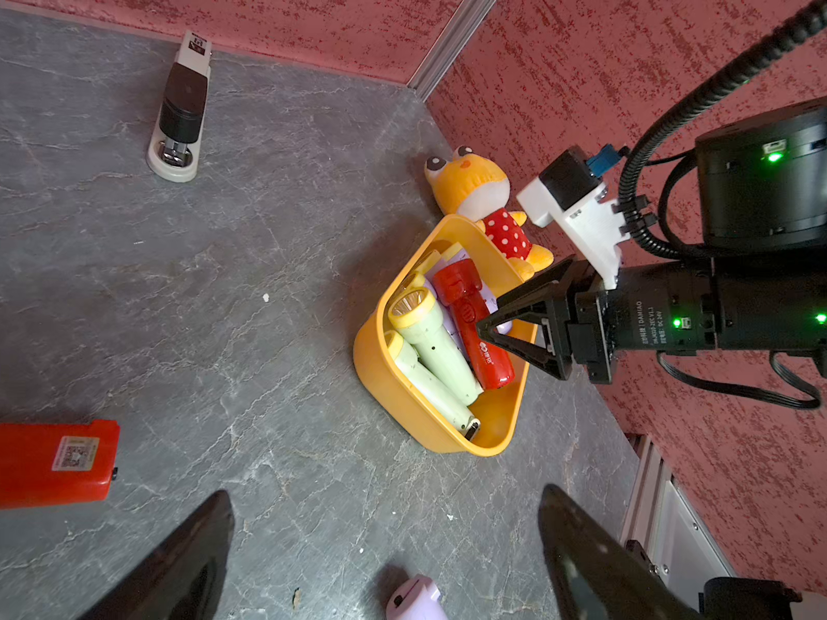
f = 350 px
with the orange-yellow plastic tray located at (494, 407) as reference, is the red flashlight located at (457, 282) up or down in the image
up
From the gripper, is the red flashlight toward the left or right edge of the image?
right
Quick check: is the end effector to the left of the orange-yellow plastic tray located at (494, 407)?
yep
